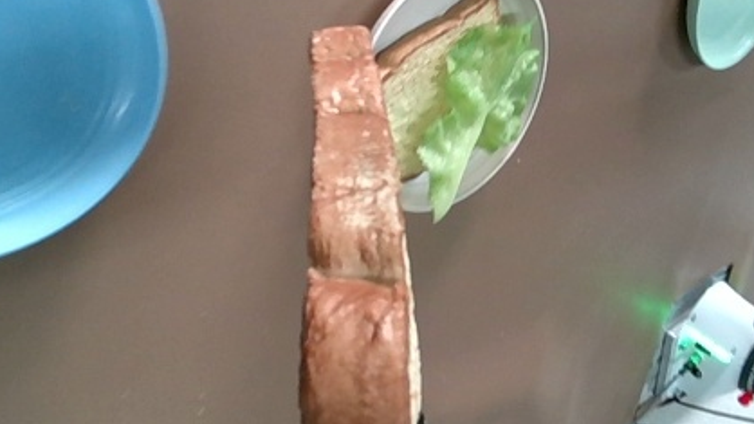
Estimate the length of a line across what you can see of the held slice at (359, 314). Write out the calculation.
Real size: about 1.9 cm
Opposite edges: (303, 314), (413, 314)
Size in pixels = 413 - 303 = 110 px
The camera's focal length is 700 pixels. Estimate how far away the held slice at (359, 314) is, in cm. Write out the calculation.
Distance = focal length * real size / size in pixels = 700 * 1.9 / 110 = 12.1 cm
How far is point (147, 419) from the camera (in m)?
0.499
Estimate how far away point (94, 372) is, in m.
0.454
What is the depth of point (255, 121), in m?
0.456
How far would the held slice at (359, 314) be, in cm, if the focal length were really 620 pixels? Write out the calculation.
Distance = focal length * real size / size in pixels = 620 * 1.9 / 110 = 10.7 cm
